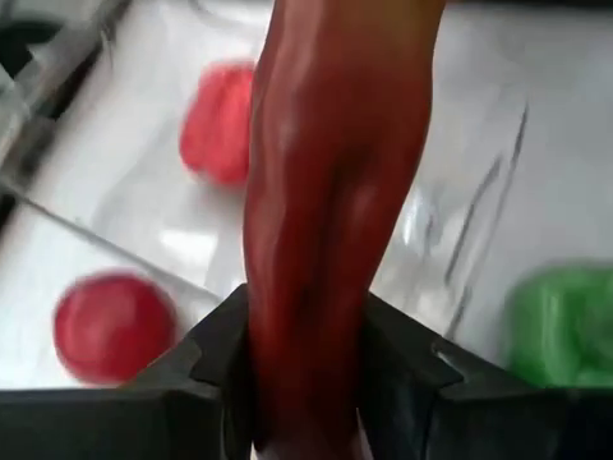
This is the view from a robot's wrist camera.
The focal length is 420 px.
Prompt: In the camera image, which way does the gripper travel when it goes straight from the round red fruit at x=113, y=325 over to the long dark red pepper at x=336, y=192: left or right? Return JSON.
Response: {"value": "right"}

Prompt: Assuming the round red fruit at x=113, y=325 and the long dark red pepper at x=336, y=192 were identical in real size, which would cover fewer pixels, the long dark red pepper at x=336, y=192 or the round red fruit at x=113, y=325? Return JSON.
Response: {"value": "the round red fruit"}

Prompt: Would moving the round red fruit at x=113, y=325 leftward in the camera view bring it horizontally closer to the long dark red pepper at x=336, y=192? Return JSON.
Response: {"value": "no"}

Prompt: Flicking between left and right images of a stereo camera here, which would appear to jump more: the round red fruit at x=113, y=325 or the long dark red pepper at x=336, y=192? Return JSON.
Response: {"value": "the long dark red pepper"}

